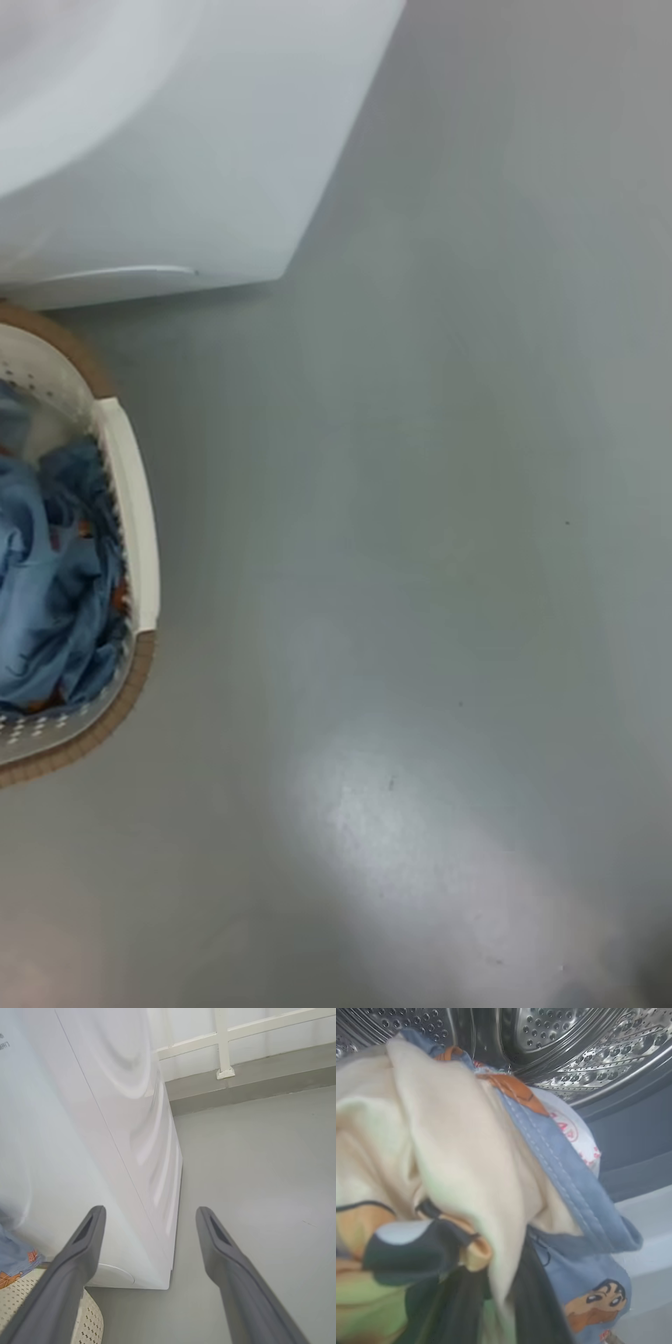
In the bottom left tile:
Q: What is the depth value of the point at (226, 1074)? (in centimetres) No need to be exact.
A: Measured from the camera, the point at (226, 1074) is 107 centimeters away.
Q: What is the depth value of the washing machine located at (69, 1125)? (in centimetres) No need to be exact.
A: Measured from the camera, the washing machine located at (69, 1125) is 22 centimeters away.
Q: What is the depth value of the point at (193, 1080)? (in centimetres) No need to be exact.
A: Measured from the camera, the point at (193, 1080) is 115 centimeters away.
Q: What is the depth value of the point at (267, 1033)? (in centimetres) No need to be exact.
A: Measured from the camera, the point at (267, 1033) is 106 centimeters away.
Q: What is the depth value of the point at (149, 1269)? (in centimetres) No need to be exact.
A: Measured from the camera, the point at (149, 1269) is 39 centimeters away.
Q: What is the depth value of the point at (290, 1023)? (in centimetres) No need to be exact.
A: Measured from the camera, the point at (290, 1023) is 96 centimeters away.
